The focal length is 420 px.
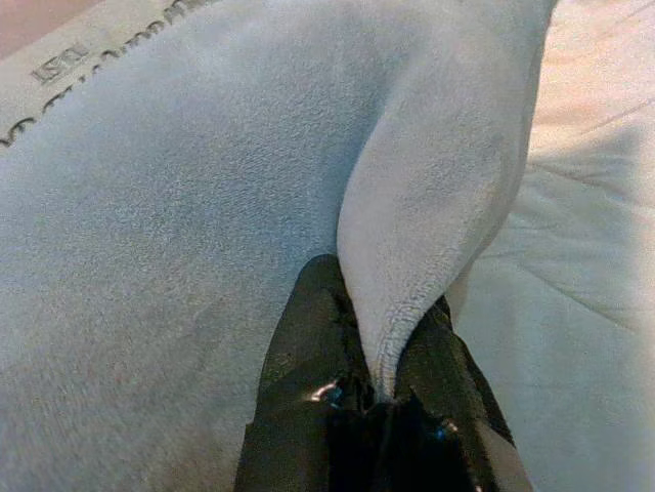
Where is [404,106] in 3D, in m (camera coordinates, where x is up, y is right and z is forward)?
(0.033, 0.019, 0.099)

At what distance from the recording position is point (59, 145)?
93 mm

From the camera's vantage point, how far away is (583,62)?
384 mm

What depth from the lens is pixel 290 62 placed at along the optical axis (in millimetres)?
104

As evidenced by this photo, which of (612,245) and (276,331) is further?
(612,245)

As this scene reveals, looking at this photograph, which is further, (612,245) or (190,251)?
(612,245)

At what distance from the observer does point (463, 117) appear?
3.68 inches

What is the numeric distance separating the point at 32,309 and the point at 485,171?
92 millimetres

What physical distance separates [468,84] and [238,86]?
0.181 ft

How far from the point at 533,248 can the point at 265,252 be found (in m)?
0.24

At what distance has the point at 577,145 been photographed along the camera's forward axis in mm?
320

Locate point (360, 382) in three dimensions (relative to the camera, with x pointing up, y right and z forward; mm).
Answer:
(-20, 5, 60)

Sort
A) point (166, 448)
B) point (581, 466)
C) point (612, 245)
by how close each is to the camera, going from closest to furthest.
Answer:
point (166, 448) → point (581, 466) → point (612, 245)

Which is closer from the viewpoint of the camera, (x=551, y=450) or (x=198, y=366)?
(x=198, y=366)

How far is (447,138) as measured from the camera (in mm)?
91

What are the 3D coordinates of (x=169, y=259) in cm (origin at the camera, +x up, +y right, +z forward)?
(-0.3, -3.2, 8.6)

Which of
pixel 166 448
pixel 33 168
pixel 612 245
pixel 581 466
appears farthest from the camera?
pixel 612 245

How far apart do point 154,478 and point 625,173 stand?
12.67 inches

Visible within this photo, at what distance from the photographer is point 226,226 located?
9.1 centimetres

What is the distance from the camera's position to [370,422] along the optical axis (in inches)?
2.36

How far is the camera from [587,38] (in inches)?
15.99

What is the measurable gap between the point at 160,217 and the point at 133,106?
0.03m
